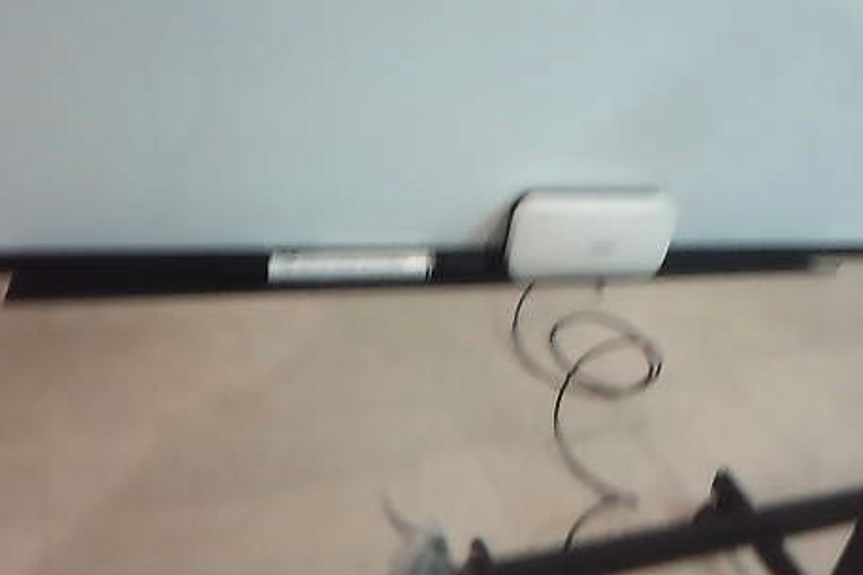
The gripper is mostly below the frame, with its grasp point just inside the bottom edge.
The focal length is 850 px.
- sideways move needed to align with the whiteboard located at <238, 10> in meters?
- Laterally, the whiteboard located at <238, 10> lies away from the gripper tips by 0.157 m left.
- How far is the whiteboard located at <238, 10> in front of your fingers, counting only the direction they point in meters?
- The whiteboard located at <238, 10> lies ahead of the gripper tips, along the gripper axis, by 0.400 m.
